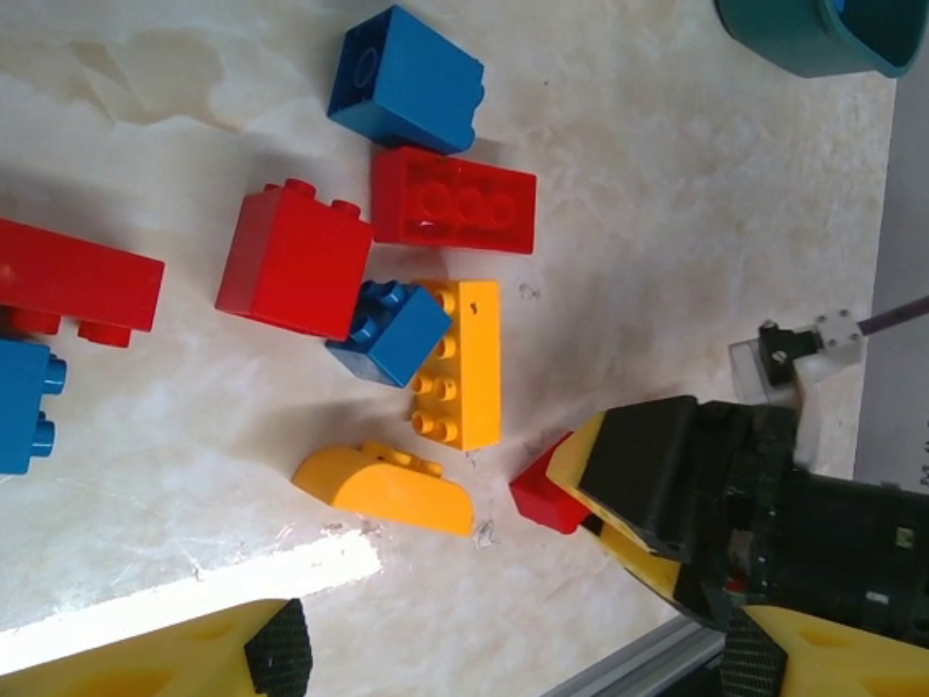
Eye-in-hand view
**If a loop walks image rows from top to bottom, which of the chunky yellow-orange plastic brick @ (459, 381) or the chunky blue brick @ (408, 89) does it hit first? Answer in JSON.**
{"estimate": "the chunky blue brick"}

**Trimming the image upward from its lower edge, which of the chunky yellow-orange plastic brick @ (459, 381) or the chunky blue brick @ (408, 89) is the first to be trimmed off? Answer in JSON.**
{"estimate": "the chunky yellow-orange plastic brick"}

